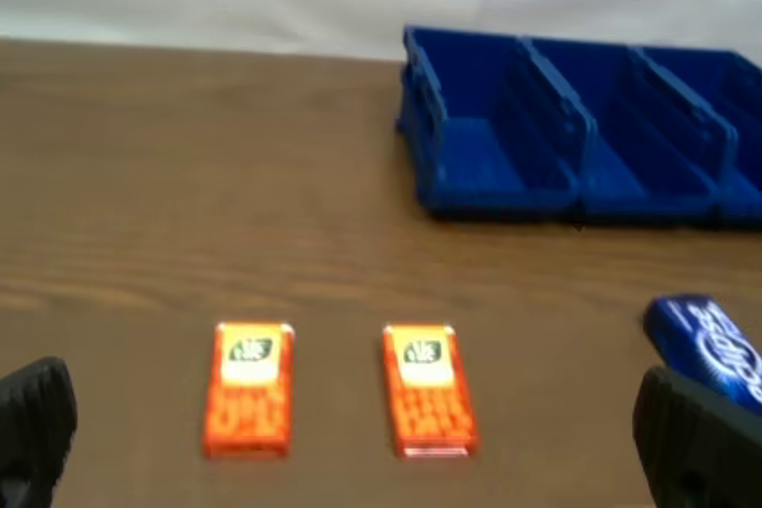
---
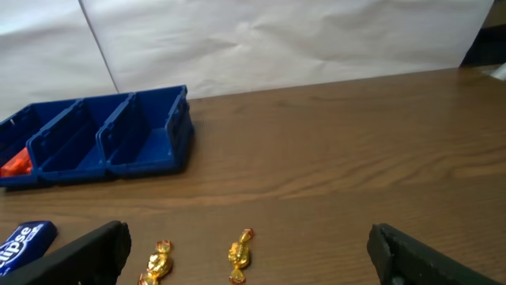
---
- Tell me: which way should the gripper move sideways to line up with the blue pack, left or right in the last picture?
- left
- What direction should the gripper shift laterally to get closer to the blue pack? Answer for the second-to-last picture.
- right
